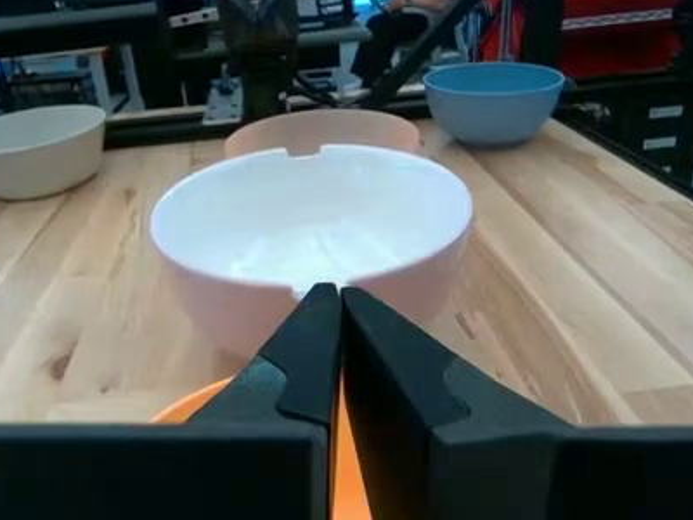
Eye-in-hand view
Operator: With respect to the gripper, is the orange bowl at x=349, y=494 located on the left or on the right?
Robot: right
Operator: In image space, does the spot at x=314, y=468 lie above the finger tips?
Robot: no
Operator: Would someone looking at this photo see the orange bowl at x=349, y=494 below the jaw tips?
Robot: yes
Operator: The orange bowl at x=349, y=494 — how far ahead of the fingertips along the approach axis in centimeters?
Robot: 9.1 cm
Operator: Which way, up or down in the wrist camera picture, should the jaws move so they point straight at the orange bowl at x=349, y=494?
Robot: down
